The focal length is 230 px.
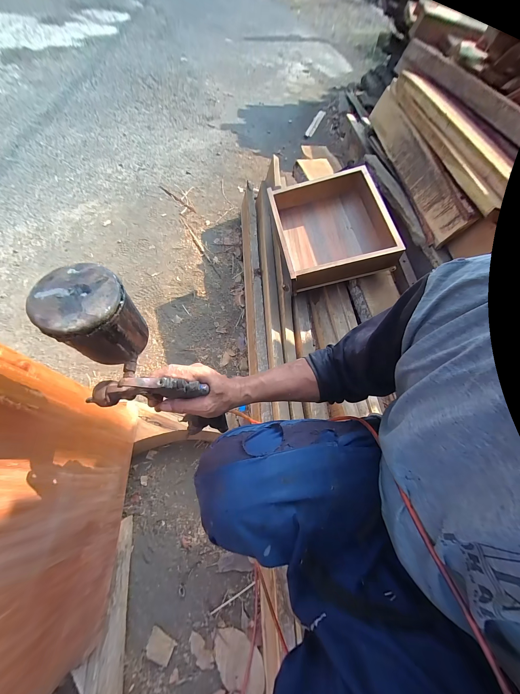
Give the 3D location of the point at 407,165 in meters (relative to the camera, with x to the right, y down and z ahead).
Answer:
(0.603, -0.738, 0.956)

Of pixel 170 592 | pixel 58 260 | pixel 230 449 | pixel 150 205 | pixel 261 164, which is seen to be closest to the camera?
pixel 230 449

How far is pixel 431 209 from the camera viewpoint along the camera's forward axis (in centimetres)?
84.0

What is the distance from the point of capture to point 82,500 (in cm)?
44.3

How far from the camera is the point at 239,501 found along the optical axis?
0.25 metres

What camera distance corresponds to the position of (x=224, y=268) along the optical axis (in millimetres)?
1221

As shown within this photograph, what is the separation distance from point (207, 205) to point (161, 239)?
411 millimetres

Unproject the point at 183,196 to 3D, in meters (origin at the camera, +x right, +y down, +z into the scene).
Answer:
(-0.502, -0.984, 1.535)

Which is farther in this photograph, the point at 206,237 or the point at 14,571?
the point at 206,237

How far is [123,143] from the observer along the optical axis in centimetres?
193.5

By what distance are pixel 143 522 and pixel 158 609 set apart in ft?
0.67

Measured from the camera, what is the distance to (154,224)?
4.460 feet

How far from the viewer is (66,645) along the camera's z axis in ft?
1.29

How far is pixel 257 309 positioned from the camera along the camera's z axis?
36.04 inches

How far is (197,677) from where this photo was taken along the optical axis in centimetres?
58.0

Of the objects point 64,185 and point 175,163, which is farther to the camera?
point 175,163

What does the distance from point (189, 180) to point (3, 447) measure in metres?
1.87

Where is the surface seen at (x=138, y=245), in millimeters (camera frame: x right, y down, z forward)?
(-666, -554, 1281)

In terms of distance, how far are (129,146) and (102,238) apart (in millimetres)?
1236

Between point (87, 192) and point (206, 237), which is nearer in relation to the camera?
point (206, 237)

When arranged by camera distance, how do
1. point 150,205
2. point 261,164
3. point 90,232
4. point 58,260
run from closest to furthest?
point 58,260, point 90,232, point 150,205, point 261,164

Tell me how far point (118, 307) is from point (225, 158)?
2.12 metres

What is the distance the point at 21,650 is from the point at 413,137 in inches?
66.08
